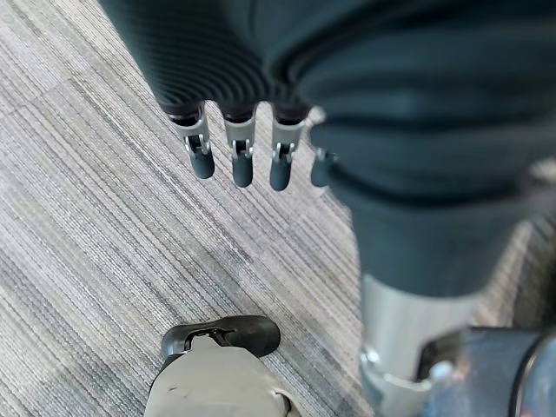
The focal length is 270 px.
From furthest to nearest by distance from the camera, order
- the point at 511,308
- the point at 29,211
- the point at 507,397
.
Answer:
the point at 511,308 → the point at 29,211 → the point at 507,397

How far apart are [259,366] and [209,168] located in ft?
0.670

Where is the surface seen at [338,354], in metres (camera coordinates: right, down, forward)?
(0.091, 0.220, 0.461)

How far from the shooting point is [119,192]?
1.458 feet

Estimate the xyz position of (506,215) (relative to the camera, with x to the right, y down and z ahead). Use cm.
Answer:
(4.2, -0.2, 5.2)

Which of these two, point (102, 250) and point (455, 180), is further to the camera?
point (102, 250)

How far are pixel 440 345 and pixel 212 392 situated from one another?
0.579ft

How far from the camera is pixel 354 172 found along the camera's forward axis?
0.061m

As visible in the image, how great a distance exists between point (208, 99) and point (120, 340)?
1.431ft

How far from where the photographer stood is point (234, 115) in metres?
0.142

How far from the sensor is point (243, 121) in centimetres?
15.2

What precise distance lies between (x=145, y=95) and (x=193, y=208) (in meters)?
0.222

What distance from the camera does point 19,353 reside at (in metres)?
0.377

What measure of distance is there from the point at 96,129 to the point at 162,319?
1.085 ft

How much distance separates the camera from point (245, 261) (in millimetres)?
460

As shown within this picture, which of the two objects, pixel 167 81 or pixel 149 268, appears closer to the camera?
pixel 167 81

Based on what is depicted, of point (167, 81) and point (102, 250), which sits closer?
point (167, 81)

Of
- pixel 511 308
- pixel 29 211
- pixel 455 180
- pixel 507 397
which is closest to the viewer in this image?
pixel 455 180

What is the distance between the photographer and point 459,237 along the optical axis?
0.182 ft

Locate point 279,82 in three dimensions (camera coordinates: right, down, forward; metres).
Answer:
(-0.001, -0.036, 0.069)

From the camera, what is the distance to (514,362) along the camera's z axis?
30.9 cm

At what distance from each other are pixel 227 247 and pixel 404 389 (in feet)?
1.273

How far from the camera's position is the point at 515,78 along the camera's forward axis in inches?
1.67
